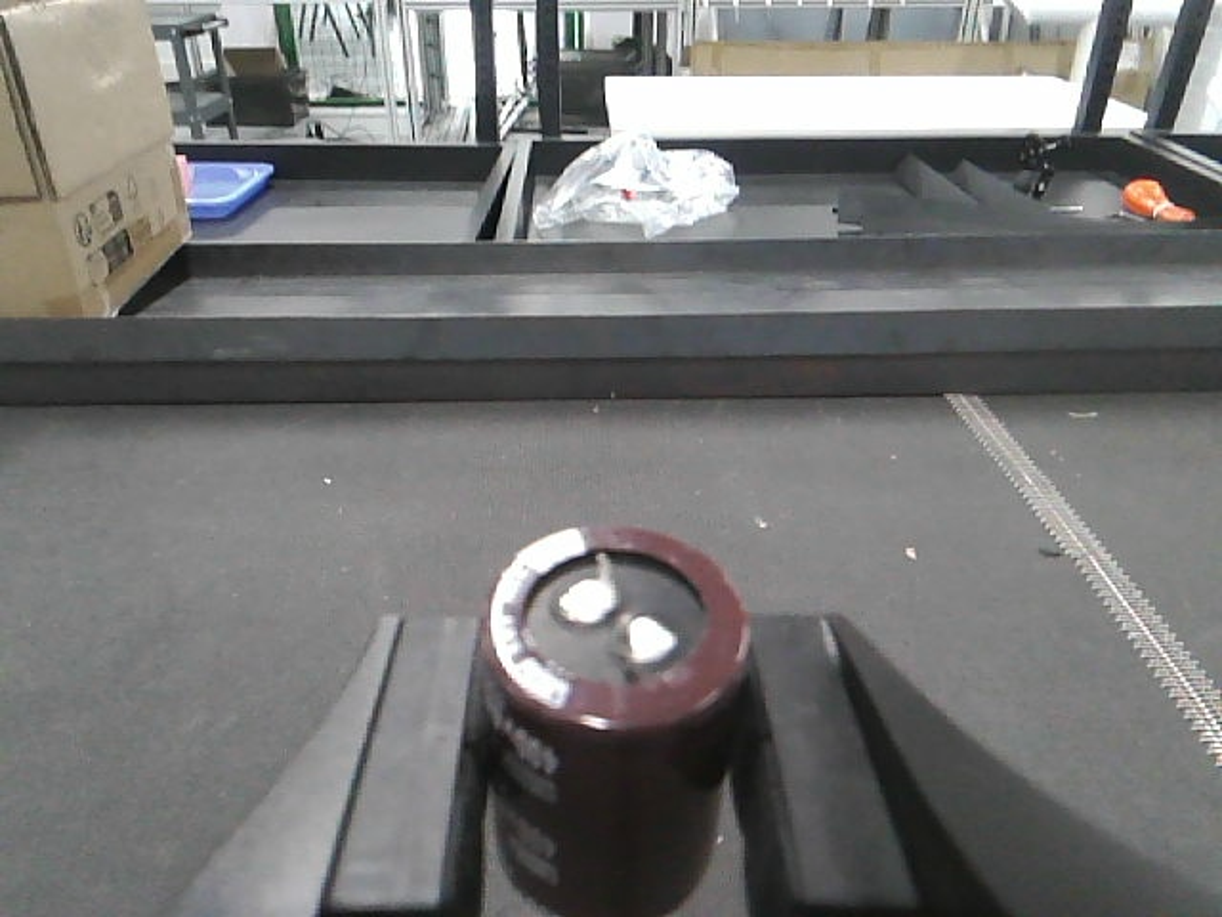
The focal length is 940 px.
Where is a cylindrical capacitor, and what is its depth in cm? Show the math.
Location: (613, 648)
Endpoints: (493, 722), (734, 722)
Span in pixels = 734 - 493 = 241 px
Physical span ≈ 2.5 cm
Depth = focal length · physical span / span in pixels = 940 · 2.5 / 241 = 9.8 cm
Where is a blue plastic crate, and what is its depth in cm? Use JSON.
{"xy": [222, 186], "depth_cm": 159.0}
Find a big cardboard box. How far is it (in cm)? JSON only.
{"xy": [90, 190], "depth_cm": 78.3}
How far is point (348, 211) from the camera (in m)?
1.565
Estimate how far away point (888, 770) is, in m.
0.087
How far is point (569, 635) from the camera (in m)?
0.102
